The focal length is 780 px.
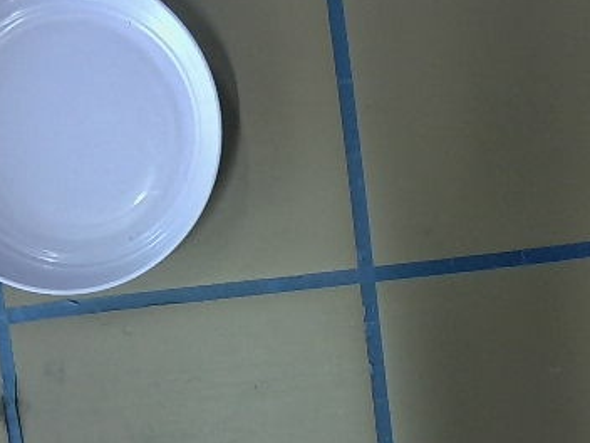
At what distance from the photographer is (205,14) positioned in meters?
0.485

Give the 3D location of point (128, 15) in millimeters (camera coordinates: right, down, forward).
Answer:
(-102, -126, 482)

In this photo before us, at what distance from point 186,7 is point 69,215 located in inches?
5.92

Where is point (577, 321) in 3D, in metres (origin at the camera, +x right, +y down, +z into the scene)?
(0.176, 0.062, 0.473)

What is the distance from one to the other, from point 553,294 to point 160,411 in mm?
262

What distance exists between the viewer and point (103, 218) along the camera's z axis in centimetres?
49.9

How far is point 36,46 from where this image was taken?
49.4 cm

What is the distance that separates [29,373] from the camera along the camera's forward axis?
0.515m

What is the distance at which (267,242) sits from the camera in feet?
1.613

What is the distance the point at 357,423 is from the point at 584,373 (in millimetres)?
146

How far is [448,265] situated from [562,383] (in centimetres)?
10.3

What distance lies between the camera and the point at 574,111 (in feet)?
1.524

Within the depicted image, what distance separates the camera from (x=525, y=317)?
47.7 cm

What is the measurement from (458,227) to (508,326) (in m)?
0.070

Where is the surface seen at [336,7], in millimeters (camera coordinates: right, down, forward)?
(25, -132, 476)

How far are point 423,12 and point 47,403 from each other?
1.134ft

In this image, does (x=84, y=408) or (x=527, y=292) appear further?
(x=84, y=408)

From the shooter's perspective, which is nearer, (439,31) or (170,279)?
(439,31)

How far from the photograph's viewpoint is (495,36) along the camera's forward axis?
466 mm

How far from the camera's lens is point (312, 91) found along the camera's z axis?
0.481 meters

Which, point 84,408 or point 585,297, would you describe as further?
point 84,408
